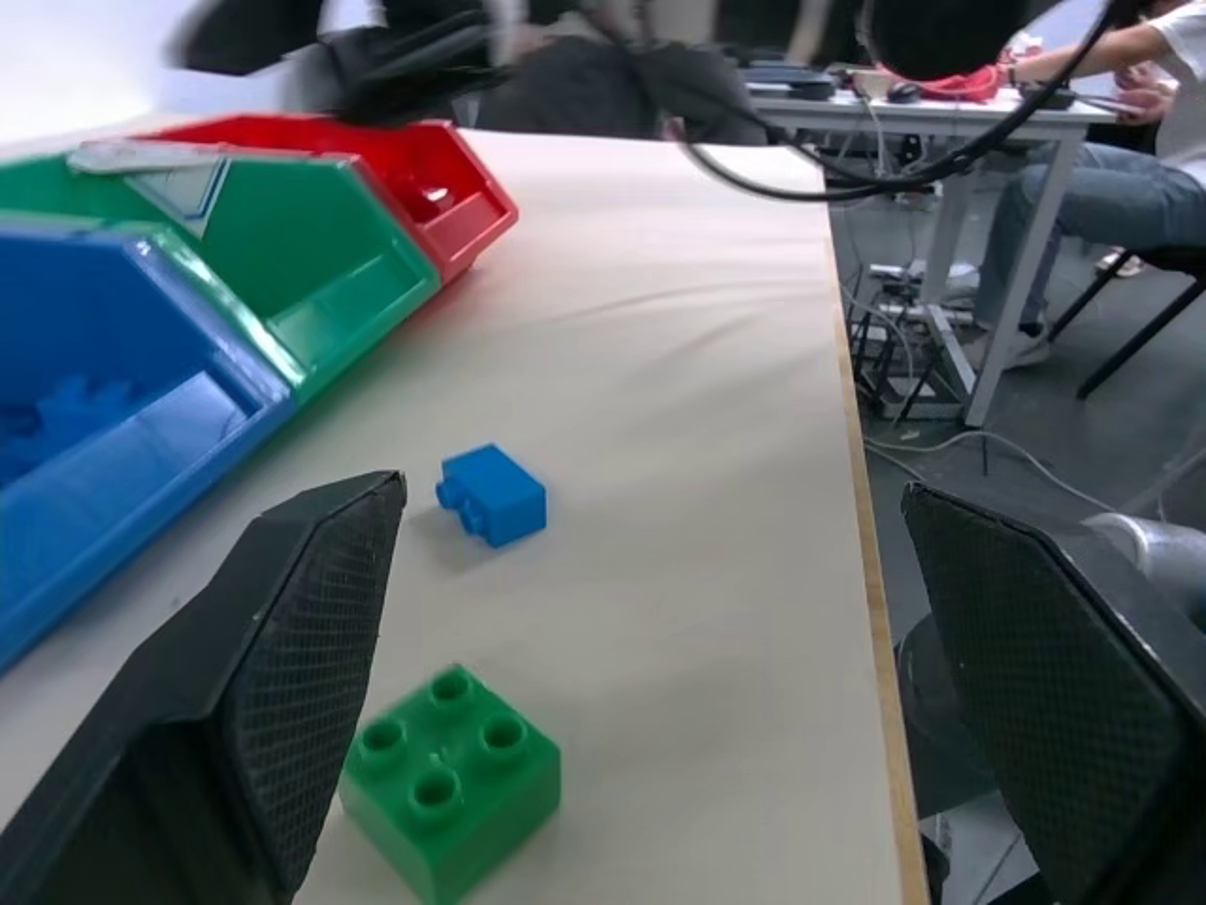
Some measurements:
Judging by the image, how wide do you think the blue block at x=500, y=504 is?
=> 3.4 cm
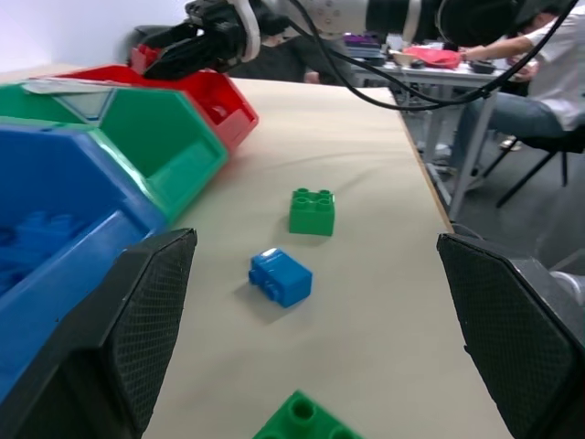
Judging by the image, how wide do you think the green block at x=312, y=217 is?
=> 3.2 cm
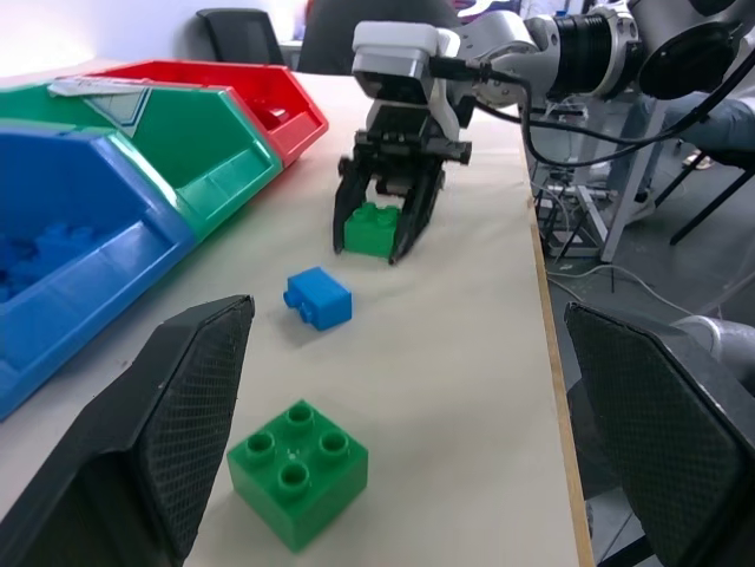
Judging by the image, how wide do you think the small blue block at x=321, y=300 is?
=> 2.6 cm
